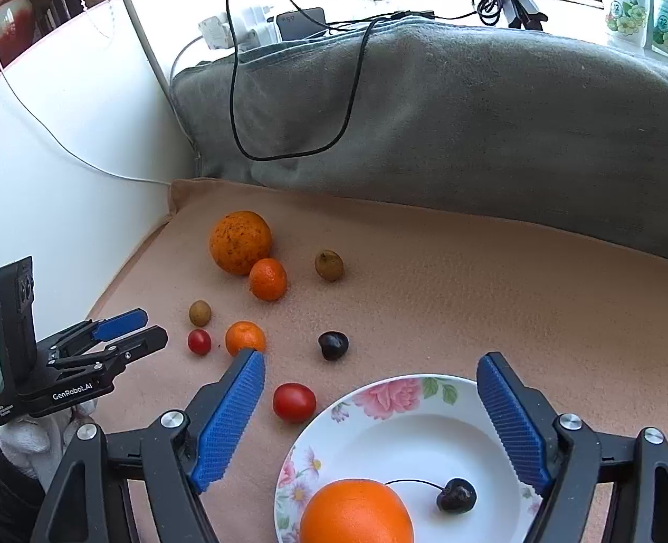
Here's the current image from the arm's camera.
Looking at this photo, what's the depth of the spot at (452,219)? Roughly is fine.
31 cm

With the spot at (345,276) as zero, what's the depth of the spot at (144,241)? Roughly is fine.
15 cm

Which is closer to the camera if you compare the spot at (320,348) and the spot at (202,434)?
the spot at (202,434)

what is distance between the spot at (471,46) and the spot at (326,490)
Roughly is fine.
31 cm

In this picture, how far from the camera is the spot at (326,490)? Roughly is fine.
15 cm

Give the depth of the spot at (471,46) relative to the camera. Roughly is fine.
18 cm

